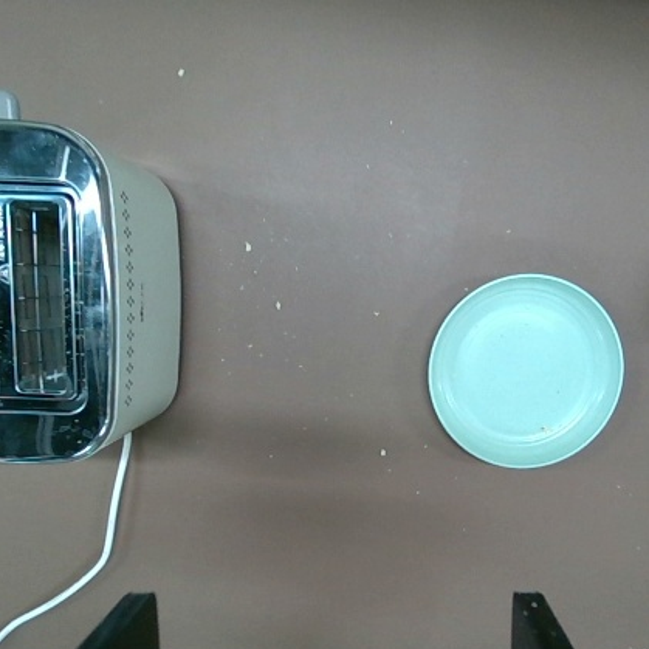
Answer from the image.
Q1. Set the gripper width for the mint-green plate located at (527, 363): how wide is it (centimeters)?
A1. 19.6

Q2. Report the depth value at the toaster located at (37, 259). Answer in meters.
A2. 0.447

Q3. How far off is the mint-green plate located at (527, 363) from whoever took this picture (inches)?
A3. 24.2

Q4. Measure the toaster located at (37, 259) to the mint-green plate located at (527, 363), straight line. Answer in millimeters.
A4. 449

